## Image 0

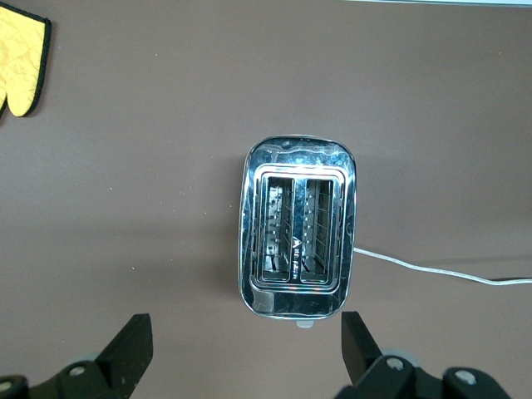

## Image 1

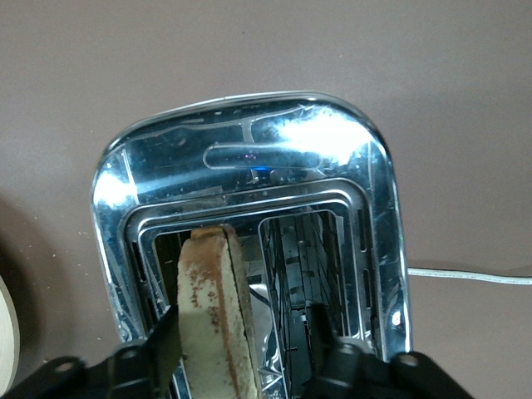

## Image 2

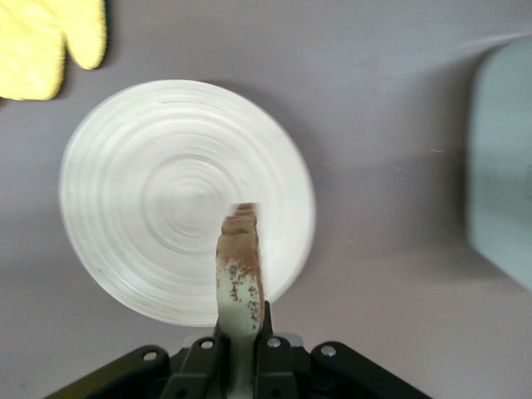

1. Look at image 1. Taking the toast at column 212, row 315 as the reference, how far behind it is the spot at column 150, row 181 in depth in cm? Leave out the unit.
2.4
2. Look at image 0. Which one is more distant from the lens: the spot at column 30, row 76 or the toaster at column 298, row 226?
spot at column 30, row 76
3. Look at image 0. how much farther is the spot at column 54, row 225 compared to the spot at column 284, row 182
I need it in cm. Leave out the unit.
14.5
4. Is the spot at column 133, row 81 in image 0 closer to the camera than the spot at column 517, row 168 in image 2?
no
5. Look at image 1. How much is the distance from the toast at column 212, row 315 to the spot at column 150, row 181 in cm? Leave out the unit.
6.7
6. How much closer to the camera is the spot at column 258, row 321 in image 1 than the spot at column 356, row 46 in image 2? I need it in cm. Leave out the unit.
18.9
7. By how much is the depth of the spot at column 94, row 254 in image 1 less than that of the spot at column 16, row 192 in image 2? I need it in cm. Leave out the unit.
8.0
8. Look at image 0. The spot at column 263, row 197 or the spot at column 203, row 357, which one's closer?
spot at column 263, row 197
